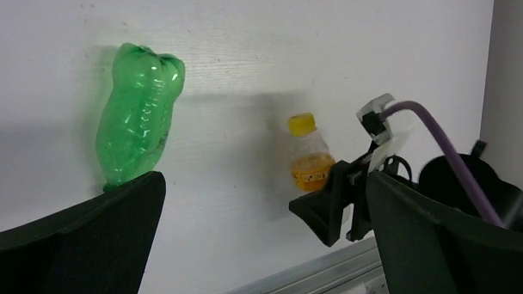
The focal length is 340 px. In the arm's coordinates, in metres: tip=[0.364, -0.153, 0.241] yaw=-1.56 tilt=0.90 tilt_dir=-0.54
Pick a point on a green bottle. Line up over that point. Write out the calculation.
Green bottle: pixel (148, 78)
Going straight down, the gripper lands at: (156, 131)
Gap right in the image ≈ -0.006 m
Gap up in the image ≈ 0.048 m
Image right, in the arm's axes = (cos(yaw), sin(yaw)) = (cos(-1.56), sin(-1.56)) = (0.011, -1.000)
Image up, in the arm's axes = (-sin(yaw), cos(yaw)) = (1.000, 0.011)
Move = gap right × image right + gap up × image up = -0.006 × (0.011, -1.000) + 0.048 × (1.000, 0.011) = (0.048, 0.007) m
Goal = tip + move = (0.364, -0.153) + (0.048, 0.007) = (0.412, -0.146) m
Distance to move = √(0.048² + 0.007²) = 0.049 m
Lined up before the move (within 0.02 m)? 0.049 ≥ 0.02, so no
